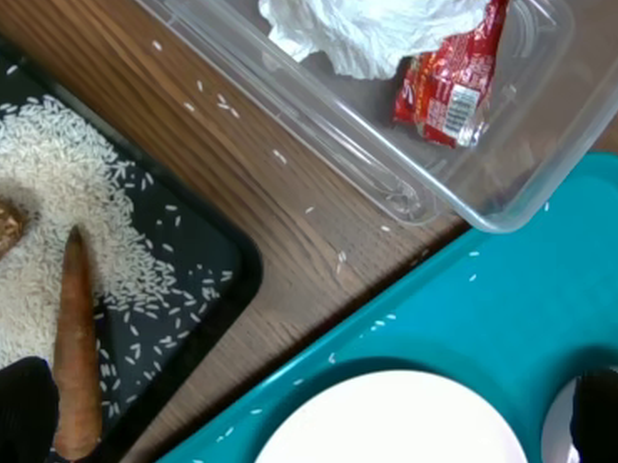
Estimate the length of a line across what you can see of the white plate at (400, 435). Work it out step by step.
Actual span: about 15.3 cm
Edge pixels: (274, 433), (513, 433)
Span in the image = 513 - 274 = 239 px
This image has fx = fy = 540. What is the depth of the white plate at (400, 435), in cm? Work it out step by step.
Distance from the camera = focal length * actual span / span in the image = 540 * 15.3 / 239 = 34.6 cm
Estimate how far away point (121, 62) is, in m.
0.320
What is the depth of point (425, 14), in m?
0.313
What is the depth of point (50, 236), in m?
0.308
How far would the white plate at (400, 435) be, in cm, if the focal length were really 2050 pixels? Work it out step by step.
Distance from the camera = focal length * actual span / span in the image = 2050 * 15.3 / 239 = 131.2 cm
